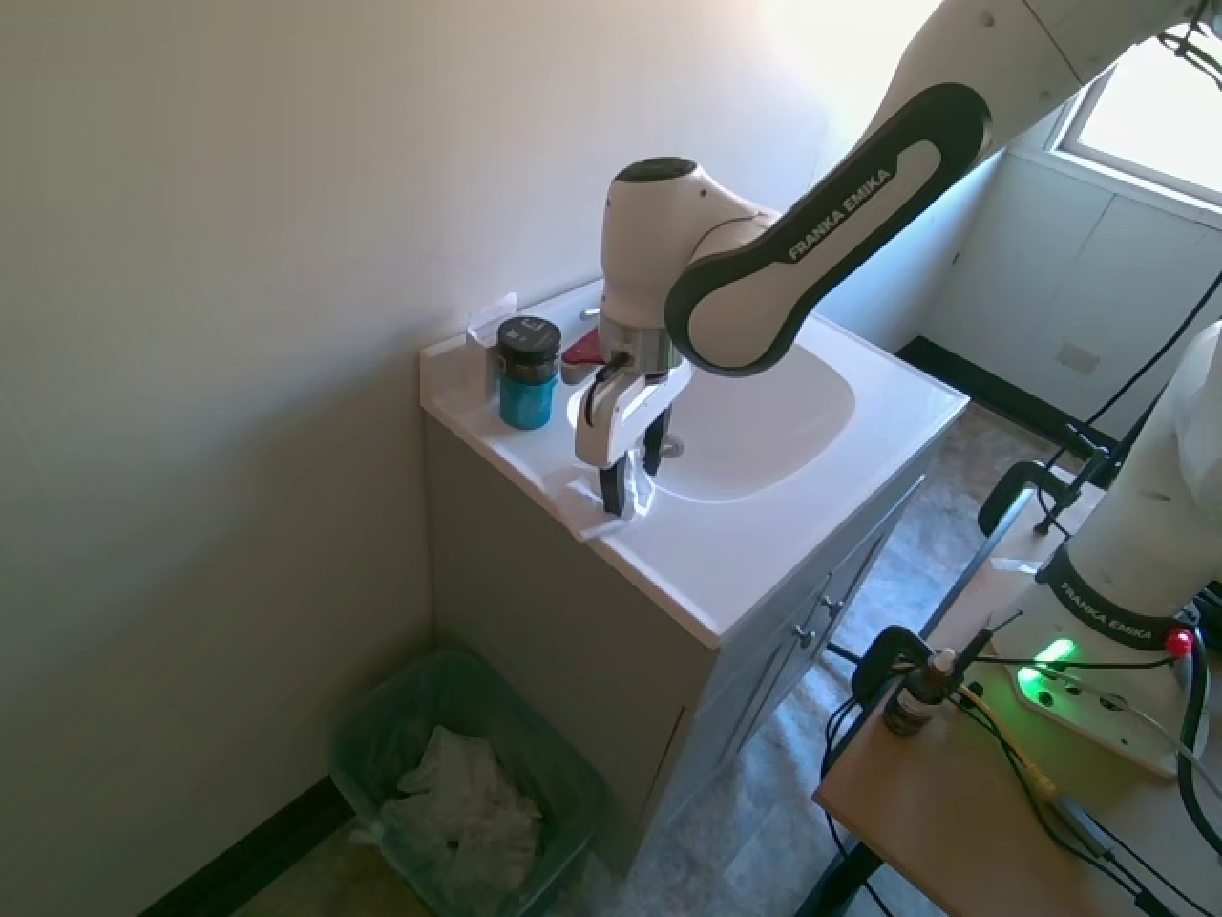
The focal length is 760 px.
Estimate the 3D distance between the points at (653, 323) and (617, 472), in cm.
16.1
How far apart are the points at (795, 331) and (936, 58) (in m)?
0.195
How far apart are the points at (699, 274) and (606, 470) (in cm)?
26.1
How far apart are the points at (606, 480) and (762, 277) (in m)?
0.299
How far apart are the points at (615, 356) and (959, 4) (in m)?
0.364
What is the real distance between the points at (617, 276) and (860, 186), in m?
0.221
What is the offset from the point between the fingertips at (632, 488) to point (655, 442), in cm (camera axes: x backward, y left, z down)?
-0.2, -2.6, -5.1
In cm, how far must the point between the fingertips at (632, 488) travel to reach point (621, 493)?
5.7
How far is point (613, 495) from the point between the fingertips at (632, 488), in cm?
5.9
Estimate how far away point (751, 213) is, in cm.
63.0
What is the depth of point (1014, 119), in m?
0.498
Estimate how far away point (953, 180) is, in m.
0.500
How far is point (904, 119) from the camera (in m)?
0.488
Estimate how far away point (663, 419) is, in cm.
82.3
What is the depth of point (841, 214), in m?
0.515
